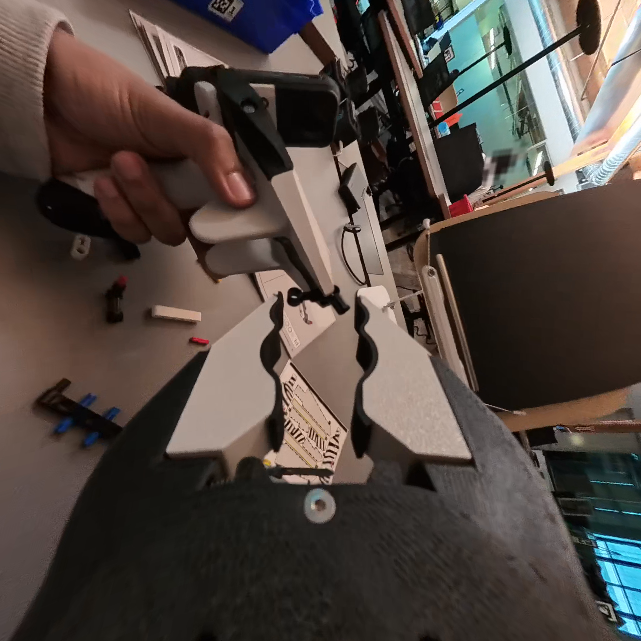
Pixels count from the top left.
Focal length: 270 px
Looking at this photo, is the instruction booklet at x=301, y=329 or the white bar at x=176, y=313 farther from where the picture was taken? the instruction booklet
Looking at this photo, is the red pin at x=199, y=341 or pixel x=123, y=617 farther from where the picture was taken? the red pin at x=199, y=341
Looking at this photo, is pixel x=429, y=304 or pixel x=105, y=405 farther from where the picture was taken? pixel x=429, y=304
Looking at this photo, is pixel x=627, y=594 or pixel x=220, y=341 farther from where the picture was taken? pixel x=627, y=594
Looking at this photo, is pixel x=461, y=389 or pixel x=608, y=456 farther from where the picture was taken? pixel x=608, y=456
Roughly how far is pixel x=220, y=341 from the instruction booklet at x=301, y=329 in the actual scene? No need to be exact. 25cm
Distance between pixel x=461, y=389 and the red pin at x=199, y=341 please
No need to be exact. 21cm
